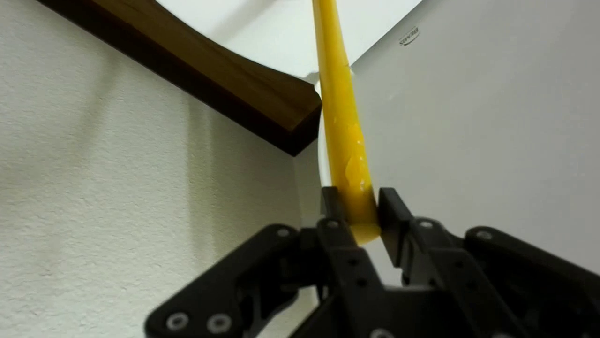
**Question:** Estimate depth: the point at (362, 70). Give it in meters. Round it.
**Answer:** 0.46 meters

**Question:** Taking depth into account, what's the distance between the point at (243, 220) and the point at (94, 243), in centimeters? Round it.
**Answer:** 30 centimeters

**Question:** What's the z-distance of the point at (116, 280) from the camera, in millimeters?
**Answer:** 478 millimeters

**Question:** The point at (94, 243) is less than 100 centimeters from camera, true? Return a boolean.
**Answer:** true

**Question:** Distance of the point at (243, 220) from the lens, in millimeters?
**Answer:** 736 millimeters

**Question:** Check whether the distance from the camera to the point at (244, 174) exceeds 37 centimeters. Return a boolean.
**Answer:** true

